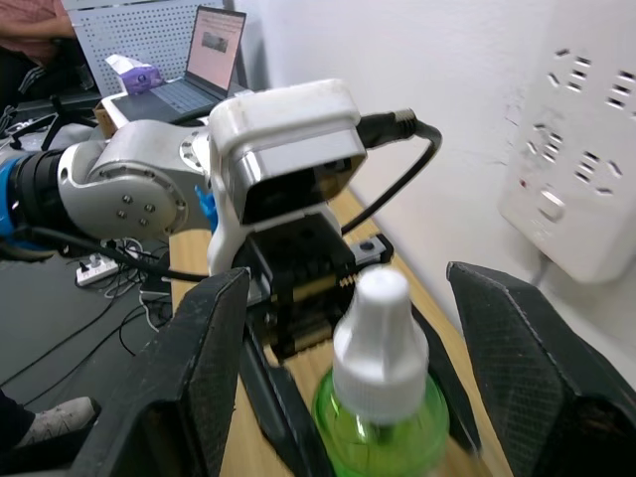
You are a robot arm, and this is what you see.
1. How far into the scene is the strip located at (581, 149), counting from the camera?
21.2 centimetres
2. What distance is the surface at (561, 26) from the camera at?
20.3 centimetres
3. From the camera, how far is the surface at (216, 397)?
7.2 centimetres
4. Guess how far the surface at (401, 381) is from the lens.
11.2 centimetres
5. how far away is the surface at (621, 315) from the camera in this shot
24.1 centimetres
6. How far is the surface at (271, 118) from me, looking through this camera?
12.1 centimetres
7. What's the depth to the surface at (480, 45)?
30.3 centimetres
